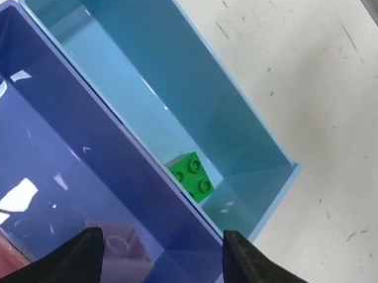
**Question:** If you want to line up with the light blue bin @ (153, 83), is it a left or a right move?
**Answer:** left

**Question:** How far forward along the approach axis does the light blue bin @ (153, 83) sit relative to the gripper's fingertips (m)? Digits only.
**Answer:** 0.149

